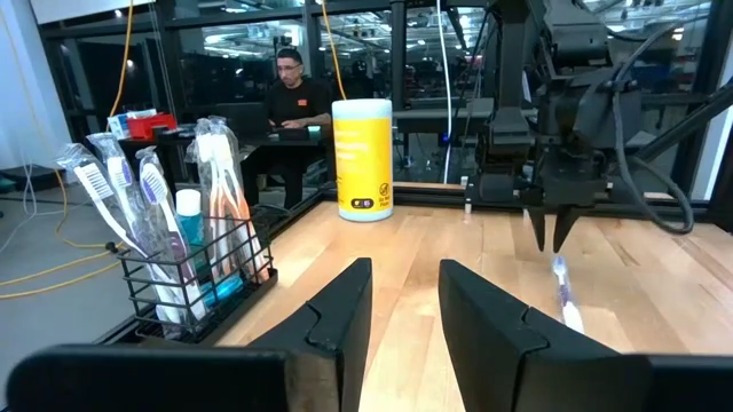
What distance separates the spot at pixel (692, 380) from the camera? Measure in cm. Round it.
3 cm
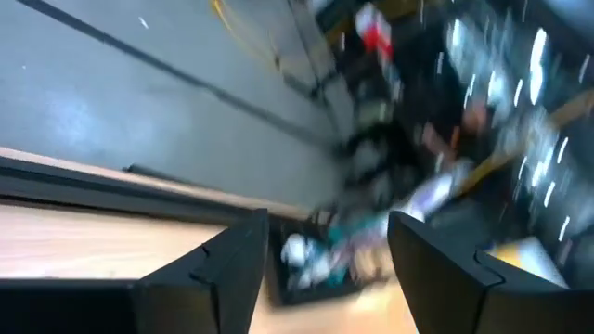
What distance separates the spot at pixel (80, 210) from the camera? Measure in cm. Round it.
19 cm
